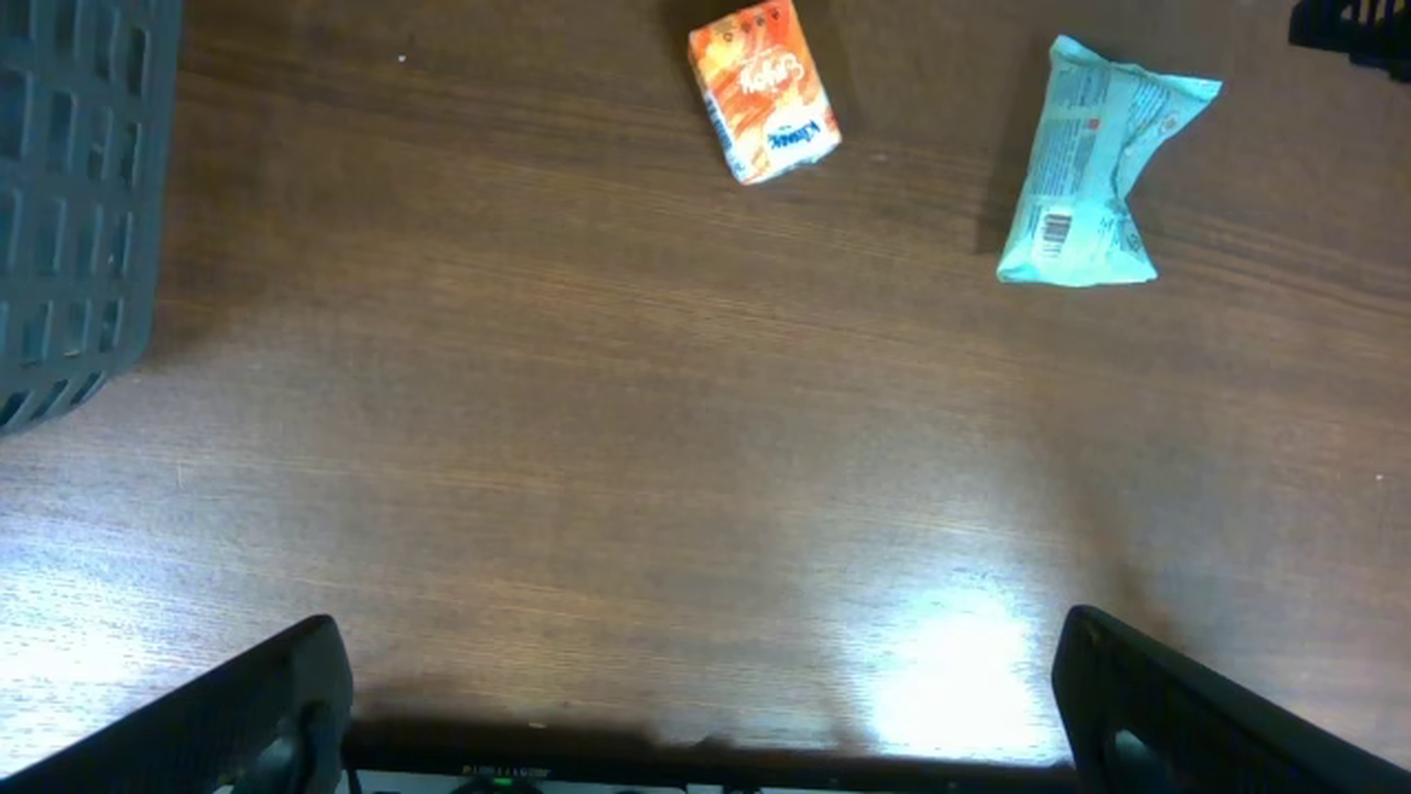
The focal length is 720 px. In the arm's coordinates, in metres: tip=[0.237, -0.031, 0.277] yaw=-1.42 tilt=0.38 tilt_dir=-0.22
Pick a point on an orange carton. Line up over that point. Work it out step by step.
Orange carton: pixel (757, 73)
Going straight down, the gripper lands at: (625, 406)
Error right in the image: about 0.060 m
Error up in the image: about 0.164 m
Image right, in the arm's axes = (cos(yaw), sin(yaw)) = (cos(-1.42), sin(-1.42)) = (0.150, -0.989)
Image up, in the arm's axes = (-sin(yaw), cos(yaw)) = (0.989, 0.150)
Move = error right * image right + error up * image up = 0.060 * (0.150, -0.989) + 0.164 * (0.989, 0.150) = (0.171, -0.035) m
New position = tip + move = (0.237, -0.031) + (0.171, -0.035) = (0.408, -0.066) m
Length of the move = sqrt(0.171^2 + (-0.035)^2) = 0.175 m
Already lined up (within 0.02 m)? 0.175 >= 0.02, so no
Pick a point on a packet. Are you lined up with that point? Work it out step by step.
Packet: pixel (1118, 109)
Going straight down, the gripper lands at: (625, 406)
Error right in the image: about 0.249 m
Error up in the image: about 0.156 m
Image right, in the arm's axes = (cos(yaw), sin(yaw)) = (cos(-1.42), sin(-1.42)) = (0.150, -0.989)
Image up, in the arm's axes = (-sin(yaw), cos(yaw)) = (0.989, 0.150)
Move = error right * image right + error up * image up = 0.249 * (0.150, -0.989) + 0.156 * (0.989, 0.150) = (0.192, -0.223) m
New position = tip + move = (0.237, -0.031) + (0.192, -0.223) = (0.429, -0.254) m
Length of the move = sqrt(0.192^2 + (-0.223)^2) = 0.294 m
Lined up (within 0.02 m)? 0.294 >= 0.02, so no
